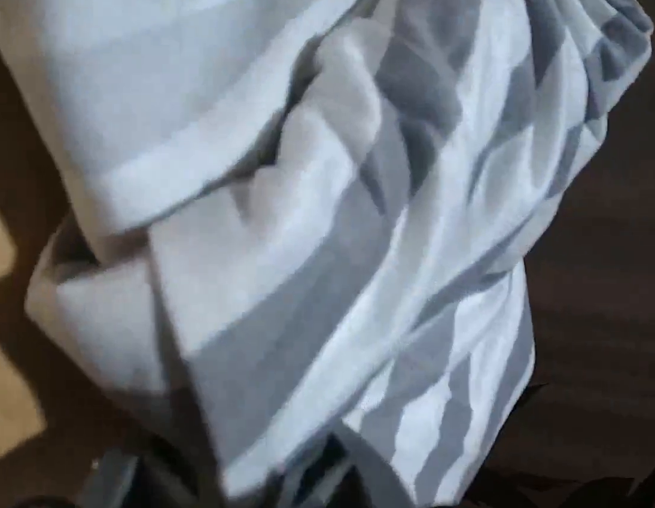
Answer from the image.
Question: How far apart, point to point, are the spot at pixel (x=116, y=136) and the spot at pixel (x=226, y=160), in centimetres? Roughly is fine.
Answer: 2 cm.

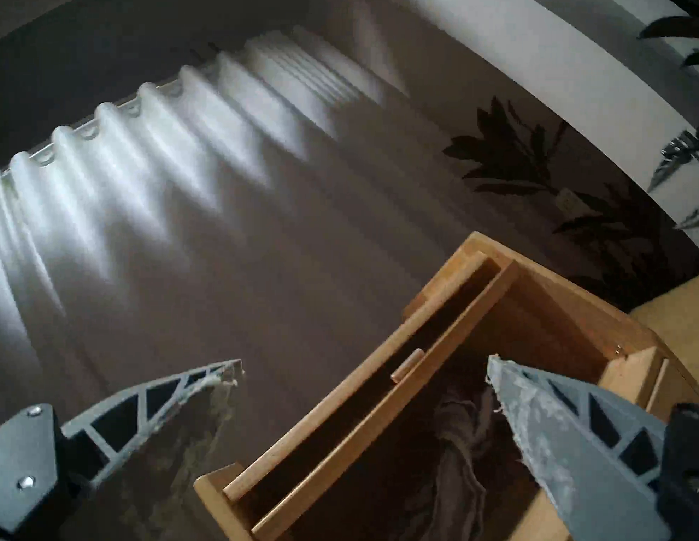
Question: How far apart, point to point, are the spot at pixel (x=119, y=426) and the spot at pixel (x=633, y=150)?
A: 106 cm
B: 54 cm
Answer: A

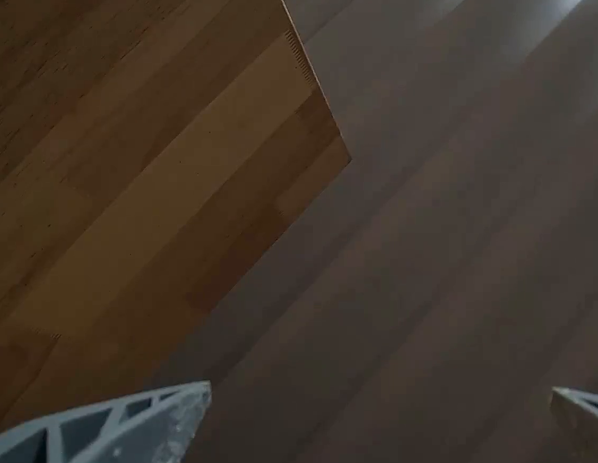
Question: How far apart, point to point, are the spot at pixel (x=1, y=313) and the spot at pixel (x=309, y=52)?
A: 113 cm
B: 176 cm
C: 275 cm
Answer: A

